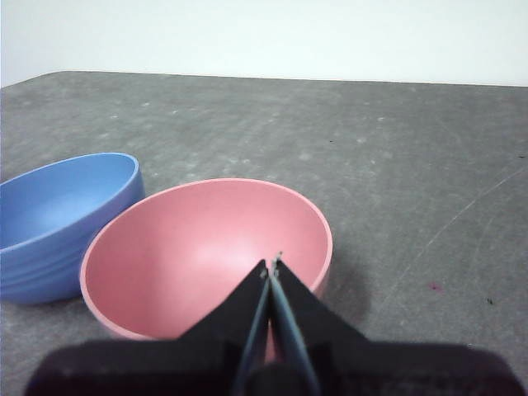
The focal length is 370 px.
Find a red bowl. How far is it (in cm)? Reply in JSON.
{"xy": [169, 259], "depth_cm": 28.2}
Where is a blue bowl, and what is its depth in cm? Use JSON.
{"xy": [58, 204], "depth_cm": 34.3}
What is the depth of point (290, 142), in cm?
51.2
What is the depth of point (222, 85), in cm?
75.9
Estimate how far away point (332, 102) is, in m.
0.634
